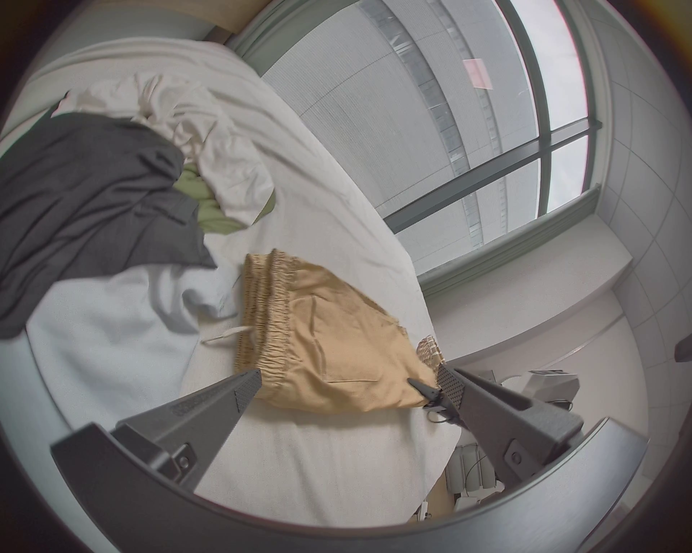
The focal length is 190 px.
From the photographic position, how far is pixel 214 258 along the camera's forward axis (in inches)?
6.89

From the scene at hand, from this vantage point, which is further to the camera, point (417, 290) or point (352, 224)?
point (417, 290)

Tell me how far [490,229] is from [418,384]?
189.7cm

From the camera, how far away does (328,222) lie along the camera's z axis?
46.6 cm

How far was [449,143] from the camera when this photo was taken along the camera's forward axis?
1055 mm

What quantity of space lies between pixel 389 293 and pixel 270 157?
53.9cm

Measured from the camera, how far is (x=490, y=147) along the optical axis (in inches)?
41.73

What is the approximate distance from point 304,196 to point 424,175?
1.221 m

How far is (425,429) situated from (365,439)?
1.065 feet

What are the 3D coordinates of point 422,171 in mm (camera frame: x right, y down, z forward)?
(573, -786, 1218)

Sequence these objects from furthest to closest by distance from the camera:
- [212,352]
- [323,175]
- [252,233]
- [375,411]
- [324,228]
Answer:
[323,175]
[324,228]
[375,411]
[252,233]
[212,352]

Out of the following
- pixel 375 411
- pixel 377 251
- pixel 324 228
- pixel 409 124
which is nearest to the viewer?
pixel 375 411

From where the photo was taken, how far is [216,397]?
0.175 feet

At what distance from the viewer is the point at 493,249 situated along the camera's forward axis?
1497 mm

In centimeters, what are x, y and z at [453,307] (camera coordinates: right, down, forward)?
(119.3, 34.1, 186.8)

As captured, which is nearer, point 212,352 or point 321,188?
point 212,352

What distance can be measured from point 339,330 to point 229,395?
0.202 m

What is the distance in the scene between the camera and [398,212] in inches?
57.15

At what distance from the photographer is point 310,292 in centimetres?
23.2

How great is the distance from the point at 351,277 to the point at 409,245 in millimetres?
1316

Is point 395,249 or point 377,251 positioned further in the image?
point 395,249

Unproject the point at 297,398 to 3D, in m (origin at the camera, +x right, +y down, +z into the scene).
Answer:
(-0.047, 0.117, 0.158)

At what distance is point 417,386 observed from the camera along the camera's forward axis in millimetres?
338
